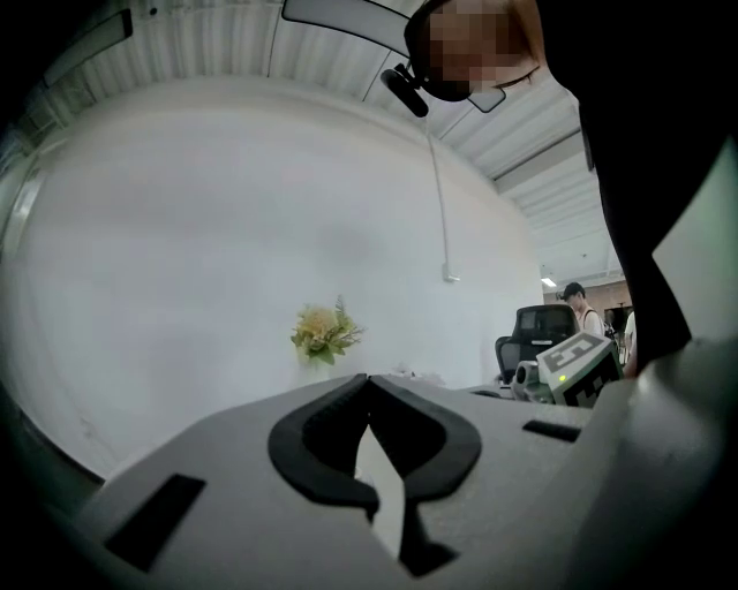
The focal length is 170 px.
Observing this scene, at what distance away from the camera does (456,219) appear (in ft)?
3.06

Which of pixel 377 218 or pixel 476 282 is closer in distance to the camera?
pixel 377 218

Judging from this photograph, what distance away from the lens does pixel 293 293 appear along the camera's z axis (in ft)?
1.79

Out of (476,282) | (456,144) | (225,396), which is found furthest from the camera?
(456,144)

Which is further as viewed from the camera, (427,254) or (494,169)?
(494,169)

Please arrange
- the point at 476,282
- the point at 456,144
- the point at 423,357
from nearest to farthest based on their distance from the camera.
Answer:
the point at 423,357 → the point at 476,282 → the point at 456,144

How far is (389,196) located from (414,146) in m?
0.51

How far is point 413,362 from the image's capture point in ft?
2.36

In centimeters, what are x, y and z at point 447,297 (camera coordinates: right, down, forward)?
(40.1, 2.4, 83.8)

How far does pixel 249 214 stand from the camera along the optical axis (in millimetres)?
494

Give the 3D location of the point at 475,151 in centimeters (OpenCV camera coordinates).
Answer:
(100.8, -134.5, 121.8)

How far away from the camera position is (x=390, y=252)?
2.342 feet

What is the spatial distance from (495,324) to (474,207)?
2.722ft

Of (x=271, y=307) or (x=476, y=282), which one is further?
(x=476, y=282)

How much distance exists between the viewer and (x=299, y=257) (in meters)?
0.56

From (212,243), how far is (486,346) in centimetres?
144.9

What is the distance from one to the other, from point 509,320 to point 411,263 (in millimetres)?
1036

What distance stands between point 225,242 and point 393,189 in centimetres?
73.1

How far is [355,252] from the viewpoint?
64.8 centimetres

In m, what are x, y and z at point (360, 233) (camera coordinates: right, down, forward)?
(-0.034, -0.236, 0.662)

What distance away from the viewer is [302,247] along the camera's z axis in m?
0.57

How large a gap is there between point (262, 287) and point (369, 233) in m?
0.45

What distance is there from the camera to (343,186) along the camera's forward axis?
2.116 ft
